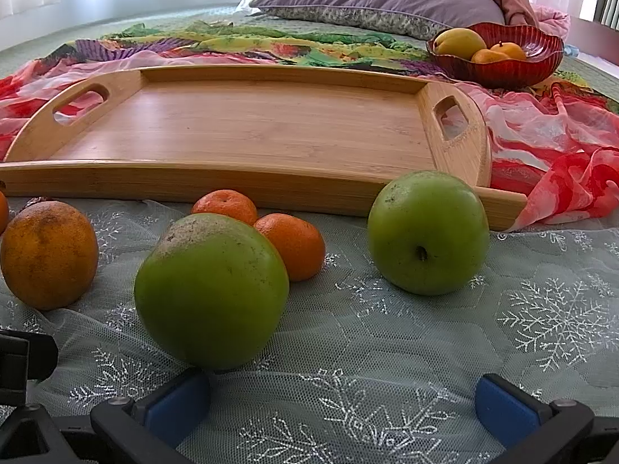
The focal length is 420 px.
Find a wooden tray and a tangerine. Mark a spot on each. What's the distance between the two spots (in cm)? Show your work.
Wooden tray: pixel (297, 138), depth ≈ 29.4 cm
Tangerine: pixel (294, 237), depth ≈ 18.2 cm
Gap across the image ≈ 8.4 cm
Depth gap = 29.4 − 18.2 = 11.2 cm
Total distance = √(gap across the image² + depth gap²) = √(8.4² + 11.2²) = 14.0 cm
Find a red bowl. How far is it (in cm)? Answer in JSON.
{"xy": [519, 74], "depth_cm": 49.5}
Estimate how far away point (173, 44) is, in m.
0.59
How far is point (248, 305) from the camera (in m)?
0.13
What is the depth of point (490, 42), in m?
0.61
